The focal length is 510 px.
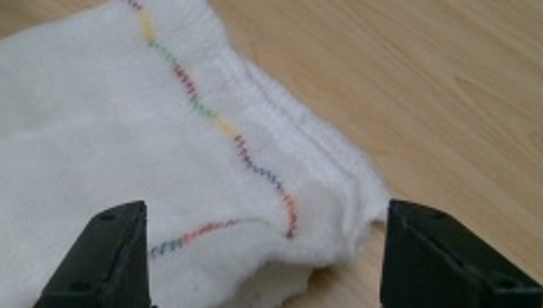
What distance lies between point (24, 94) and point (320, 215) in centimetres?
11.0

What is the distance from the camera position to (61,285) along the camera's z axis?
0.066 meters

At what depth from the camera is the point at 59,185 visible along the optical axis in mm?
158

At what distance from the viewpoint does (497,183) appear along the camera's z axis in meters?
0.207

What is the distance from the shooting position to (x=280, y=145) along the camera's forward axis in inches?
7.54

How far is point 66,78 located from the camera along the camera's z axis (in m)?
0.177

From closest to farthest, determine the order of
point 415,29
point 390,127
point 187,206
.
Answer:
point 187,206
point 390,127
point 415,29

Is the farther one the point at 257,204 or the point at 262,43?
the point at 262,43

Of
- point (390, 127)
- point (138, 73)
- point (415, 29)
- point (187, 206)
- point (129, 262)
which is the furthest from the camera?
point (415, 29)

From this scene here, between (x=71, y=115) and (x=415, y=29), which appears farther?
(x=415, y=29)

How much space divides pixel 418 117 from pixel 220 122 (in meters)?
0.086

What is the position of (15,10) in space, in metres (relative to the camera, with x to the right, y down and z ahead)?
(-0.110, -0.062, 0.214)

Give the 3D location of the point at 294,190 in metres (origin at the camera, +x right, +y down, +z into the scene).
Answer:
(0.008, 0.013, 0.181)

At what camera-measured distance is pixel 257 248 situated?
140 millimetres

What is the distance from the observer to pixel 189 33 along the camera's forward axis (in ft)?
0.646

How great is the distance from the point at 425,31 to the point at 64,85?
0.170 meters

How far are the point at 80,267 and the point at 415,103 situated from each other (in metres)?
0.181

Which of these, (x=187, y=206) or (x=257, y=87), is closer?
(x=187, y=206)

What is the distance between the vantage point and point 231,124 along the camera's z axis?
0.190 meters

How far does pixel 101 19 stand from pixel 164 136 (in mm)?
54

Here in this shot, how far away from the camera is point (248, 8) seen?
24.2 centimetres

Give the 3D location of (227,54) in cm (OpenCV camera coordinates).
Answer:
(-1.8, -3.8, 20.1)

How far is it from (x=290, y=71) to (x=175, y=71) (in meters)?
0.054
